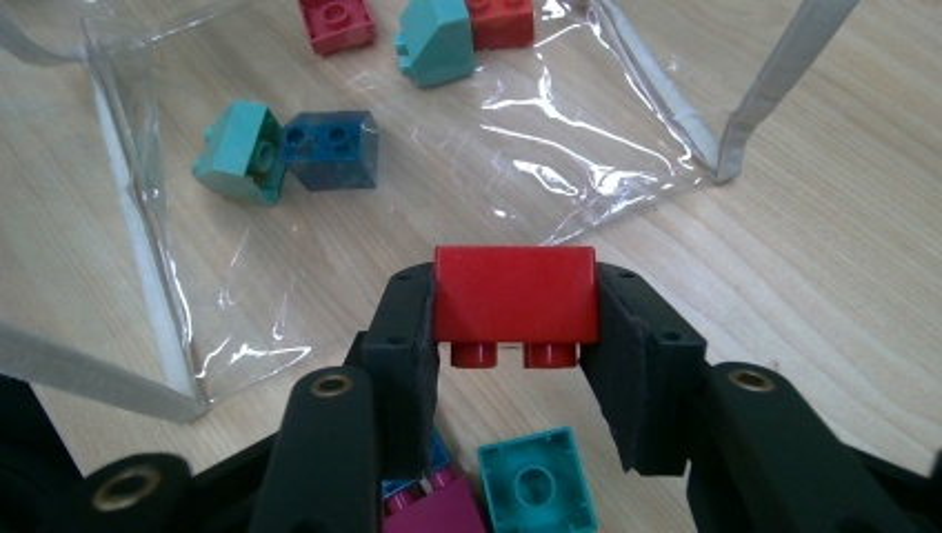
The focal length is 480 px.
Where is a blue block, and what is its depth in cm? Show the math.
Position in the image: (532, 469)
Endpoints: (488, 499), (584, 477)
Size in the image = √((584 - 488)² + (499 - 477)²) = 98 px
Physical size ≈ 3.2 cm
Distance = focal length · physical size / size in the image = 480 · 3.2 / 98 = 15.7 cm
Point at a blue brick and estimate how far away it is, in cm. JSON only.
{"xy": [236, 167], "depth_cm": 18.6}
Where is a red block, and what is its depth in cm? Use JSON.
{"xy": [332, 29], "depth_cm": 23.5}
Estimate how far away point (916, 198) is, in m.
0.199
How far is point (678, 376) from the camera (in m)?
0.072
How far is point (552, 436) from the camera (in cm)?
16.0
